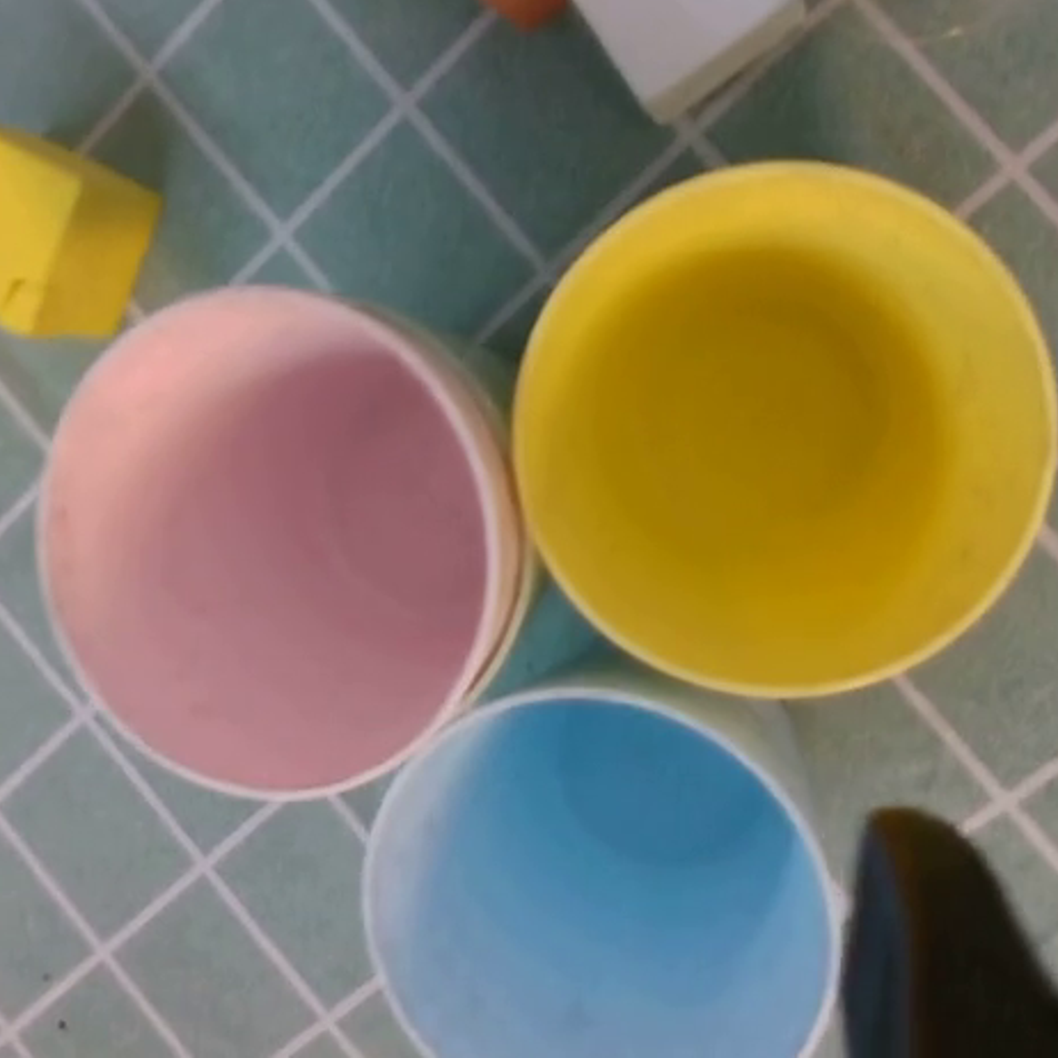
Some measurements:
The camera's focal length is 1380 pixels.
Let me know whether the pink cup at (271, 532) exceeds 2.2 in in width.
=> yes
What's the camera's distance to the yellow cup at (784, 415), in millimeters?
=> 280 mm
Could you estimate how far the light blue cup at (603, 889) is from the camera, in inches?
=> 11 in
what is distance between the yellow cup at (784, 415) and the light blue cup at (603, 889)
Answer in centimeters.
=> 10 cm
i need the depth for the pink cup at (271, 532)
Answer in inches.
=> 11 in
